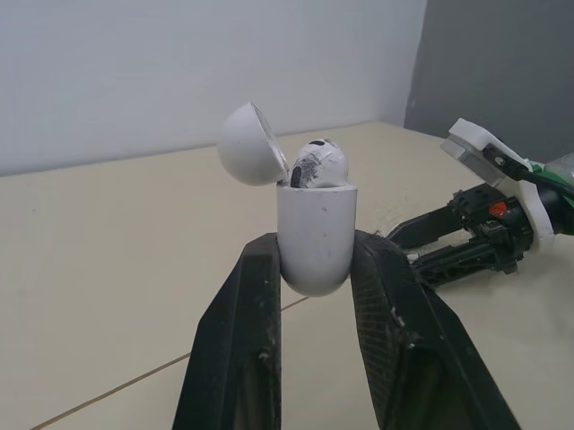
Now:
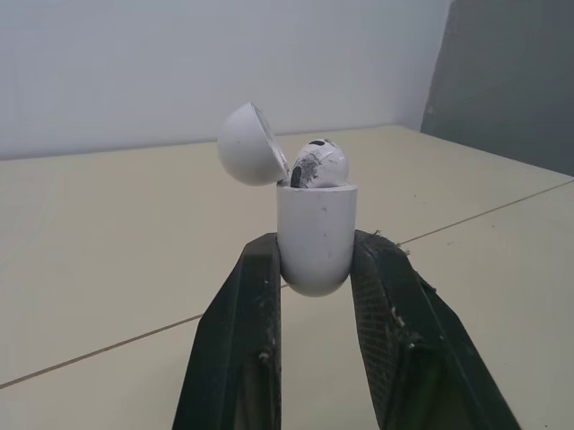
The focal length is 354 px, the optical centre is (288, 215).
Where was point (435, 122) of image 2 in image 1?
[417, 116]
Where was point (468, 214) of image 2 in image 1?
hidden
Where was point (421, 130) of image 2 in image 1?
[405, 125]
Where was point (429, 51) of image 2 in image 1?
[408, 47]
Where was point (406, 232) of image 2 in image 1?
hidden
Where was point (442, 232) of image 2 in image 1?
hidden
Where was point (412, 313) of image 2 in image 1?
on the gripper
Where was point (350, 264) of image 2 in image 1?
on the gripper
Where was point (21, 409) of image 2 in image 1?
out of view
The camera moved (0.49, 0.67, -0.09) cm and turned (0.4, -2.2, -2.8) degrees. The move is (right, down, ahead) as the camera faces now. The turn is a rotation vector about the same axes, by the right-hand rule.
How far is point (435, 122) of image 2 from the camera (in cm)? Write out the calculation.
Match in image 1: (417, 116)
Lens distortion: small
Corrected for the turn = (417, 116) rotated by (-0.4, 2.2, 2.8) degrees = (437, 124)
Disparity in x = 437 - 435 = 2 px, too small to triangulate
Estimated depth ≈ 85.8 cm
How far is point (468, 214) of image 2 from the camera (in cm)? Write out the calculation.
Match in image 1: hidden, so can't triangulate
Estimated depth ≈ 41.0 cm
